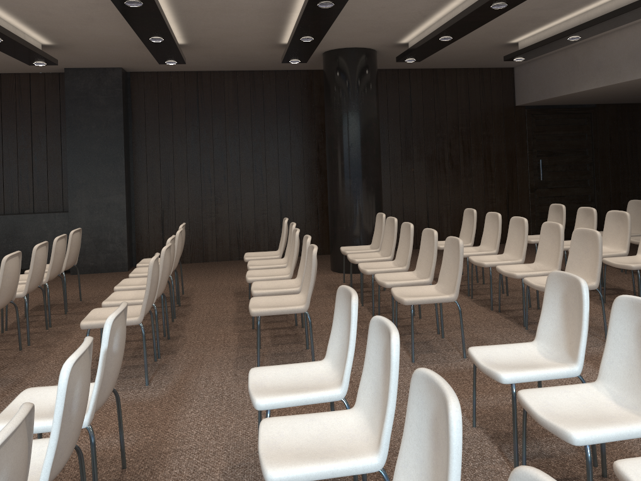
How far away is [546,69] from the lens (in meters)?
8.62

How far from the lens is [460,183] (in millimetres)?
9718

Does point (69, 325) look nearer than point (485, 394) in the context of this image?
No

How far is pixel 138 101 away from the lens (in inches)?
344

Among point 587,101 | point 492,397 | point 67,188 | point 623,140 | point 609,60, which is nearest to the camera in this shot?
point 492,397

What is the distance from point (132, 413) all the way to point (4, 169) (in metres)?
6.51

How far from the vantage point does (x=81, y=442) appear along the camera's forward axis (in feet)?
11.1

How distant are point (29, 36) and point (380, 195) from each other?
4.89 m

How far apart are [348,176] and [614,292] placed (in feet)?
11.5

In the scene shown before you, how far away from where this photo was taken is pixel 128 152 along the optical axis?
8742 mm

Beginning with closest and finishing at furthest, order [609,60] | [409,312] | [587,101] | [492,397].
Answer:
[492,397]
[409,312]
[609,60]
[587,101]

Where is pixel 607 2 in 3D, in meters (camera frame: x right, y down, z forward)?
(3.06, -2.51, 5.57)

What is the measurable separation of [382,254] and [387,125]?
11.8 ft

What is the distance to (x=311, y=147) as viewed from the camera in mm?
9251

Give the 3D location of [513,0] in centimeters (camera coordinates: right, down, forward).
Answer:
(171, -210, 460)

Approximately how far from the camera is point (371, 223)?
7.78m

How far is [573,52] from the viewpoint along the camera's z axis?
7.87 metres

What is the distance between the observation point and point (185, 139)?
893cm

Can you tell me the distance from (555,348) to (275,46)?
5475mm

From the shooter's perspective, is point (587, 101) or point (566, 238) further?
point (566, 238)

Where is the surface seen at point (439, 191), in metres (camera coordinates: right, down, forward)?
(2.09, -0.85, 9.69)

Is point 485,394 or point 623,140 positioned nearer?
point 485,394

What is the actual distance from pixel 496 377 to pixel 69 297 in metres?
5.77
